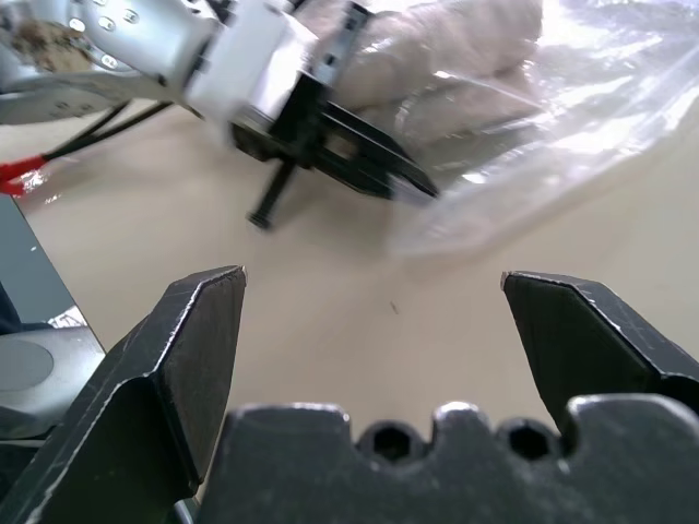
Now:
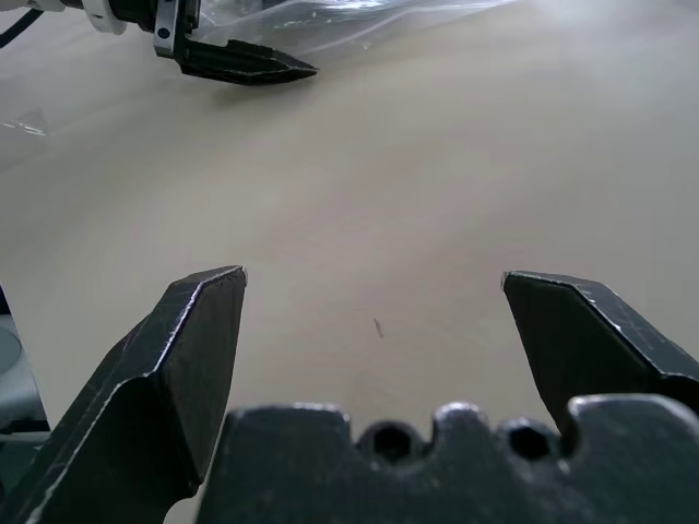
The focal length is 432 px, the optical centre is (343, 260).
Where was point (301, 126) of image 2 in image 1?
hidden
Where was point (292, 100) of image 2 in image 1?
hidden
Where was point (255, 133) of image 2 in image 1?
hidden
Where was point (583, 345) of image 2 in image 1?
on the gripper
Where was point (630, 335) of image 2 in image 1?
on the gripper
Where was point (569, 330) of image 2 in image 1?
on the gripper
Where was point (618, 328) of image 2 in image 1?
on the gripper
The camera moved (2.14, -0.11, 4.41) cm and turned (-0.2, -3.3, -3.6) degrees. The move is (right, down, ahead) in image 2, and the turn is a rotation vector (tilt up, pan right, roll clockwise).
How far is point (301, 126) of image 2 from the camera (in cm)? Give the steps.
Same point in image 1: hidden, so can't triangulate
Depth by eye ~ 24.0 cm
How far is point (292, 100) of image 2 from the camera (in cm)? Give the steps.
Same point in image 1: hidden, so can't triangulate
Depth by eye ~ 25.4 cm
